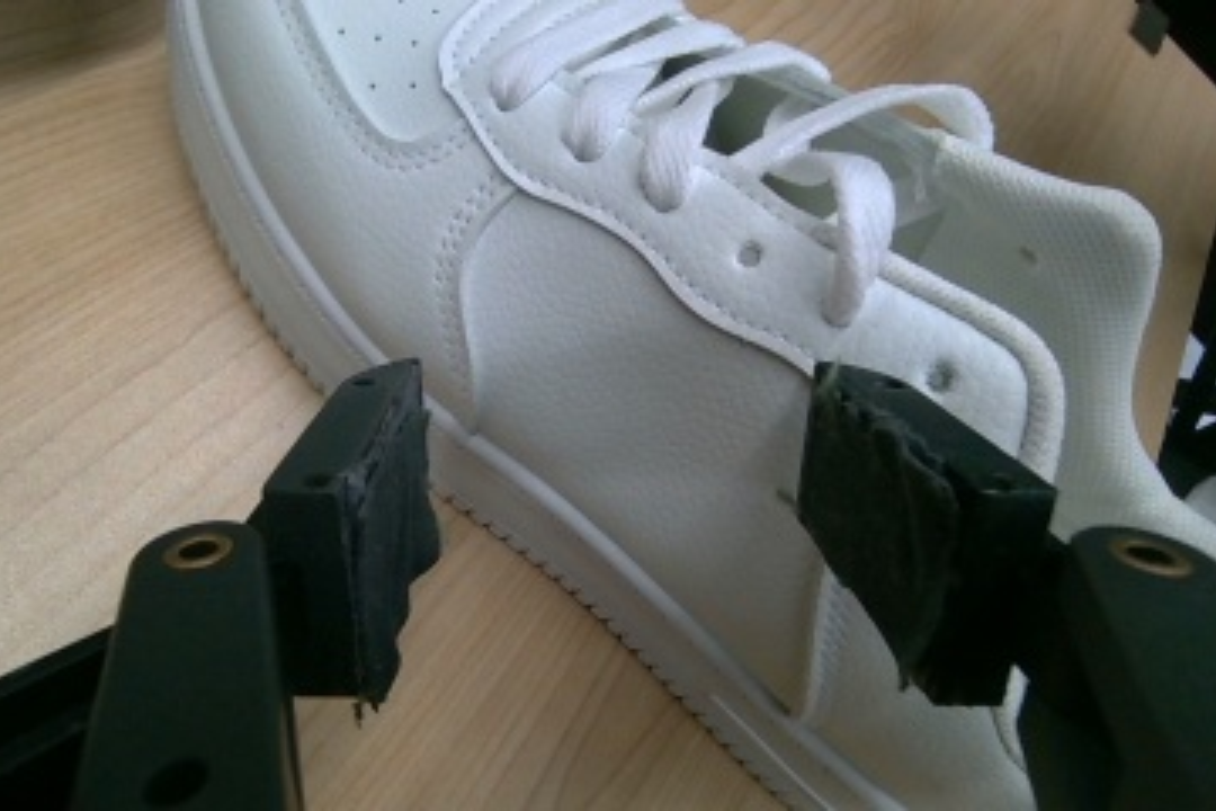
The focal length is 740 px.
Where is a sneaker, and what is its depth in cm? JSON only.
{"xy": [555, 194], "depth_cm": 12.1}
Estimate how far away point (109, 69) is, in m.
0.17
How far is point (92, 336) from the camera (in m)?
0.15
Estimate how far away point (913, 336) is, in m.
0.09
